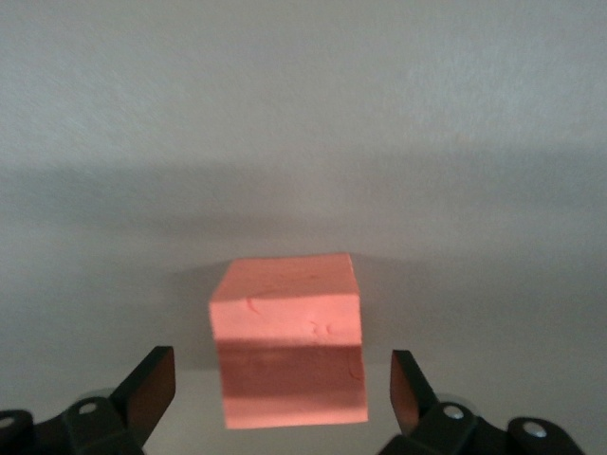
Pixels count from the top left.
Which is closer: the point at x=92, y=413, the point at x=161, y=118? -> The point at x=92, y=413, it seems.
Which is closer: the point at x=46, y=222, the point at x=298, y=283? -> The point at x=298, y=283, it seems.
Which is closer: the point at x=171, y=438, the point at x=443, y=27? -> The point at x=443, y=27, it seems.
How far does the point at x=283, y=104 lie from the point of view of this shot? -> Roughly 0.180 meters from the viewpoint.
